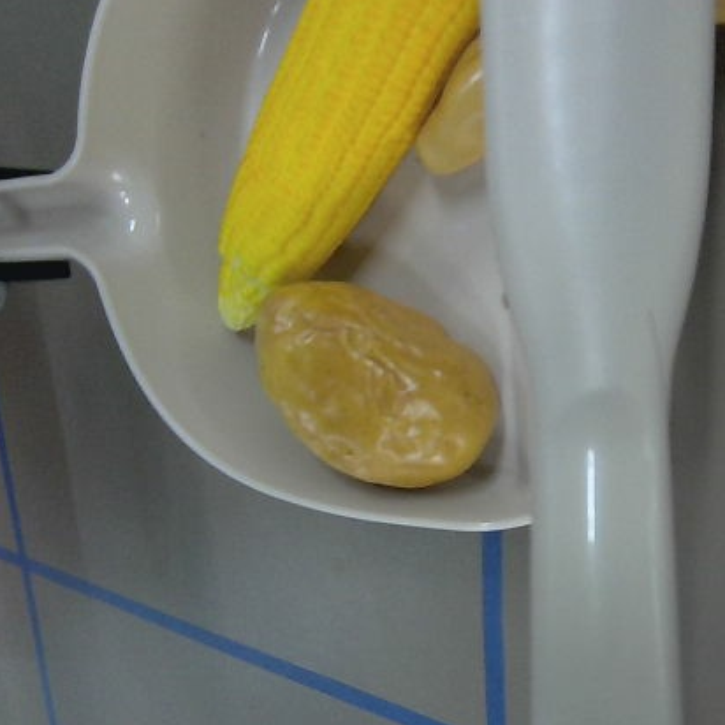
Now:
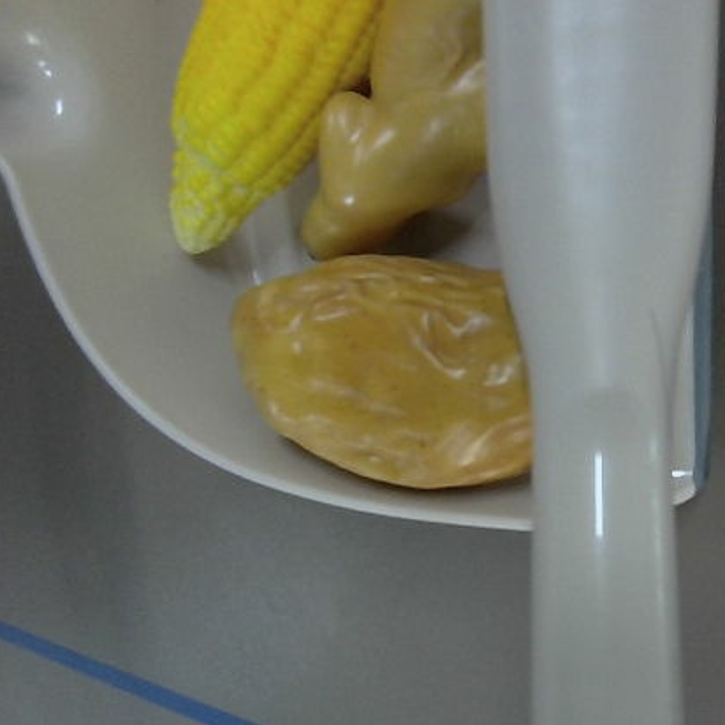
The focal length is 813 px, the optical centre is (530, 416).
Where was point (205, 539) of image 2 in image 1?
[243, 517]
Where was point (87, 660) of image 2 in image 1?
[162, 614]
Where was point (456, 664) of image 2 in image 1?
[423, 609]
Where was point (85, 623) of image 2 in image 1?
[160, 585]
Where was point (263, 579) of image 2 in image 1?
[285, 548]
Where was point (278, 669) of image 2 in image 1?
[300, 617]
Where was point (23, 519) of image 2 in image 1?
[112, 505]
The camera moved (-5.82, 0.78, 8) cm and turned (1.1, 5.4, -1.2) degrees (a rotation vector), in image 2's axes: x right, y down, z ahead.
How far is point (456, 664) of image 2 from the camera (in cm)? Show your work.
Match in image 1: (423, 609)
Lens distortion: small
Corrected for the turn = (423, 609) rotated by (-1.1, -5.4, 1.2) degrees = (339, 626)
Shift in x = 339 - 456 = -117 px
Pixels from centre = 339 - 530 = -191 px
Depth = (focal length * move right - pixels from centre * move ahead) / shift = (813 * (-5.82) - (-191) * 8) / (-117) = (-4731.66 - (-1528)) / (-117) = -3203.66 / (-117) = 27.4 cm
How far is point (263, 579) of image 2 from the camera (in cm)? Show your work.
Match in image 1: (285, 548)
Lens distortion: small
Corrected for the turn = (285, 548) rotated by (-1.1, -5.4, 1.2) degrees = (195, 563)
Shift in x = 195 - 263 = -68 px
Pixels from centre = 195 - 530 = -335 px
Depth = (focal length * move right - pixels from centre * move ahead) / shift = (813 * (-5.82) - (-335) * 8) / (-68) = (-4731.66 - (-2680)) / (-68) = -2051.66 / (-68) = 30.2 cm
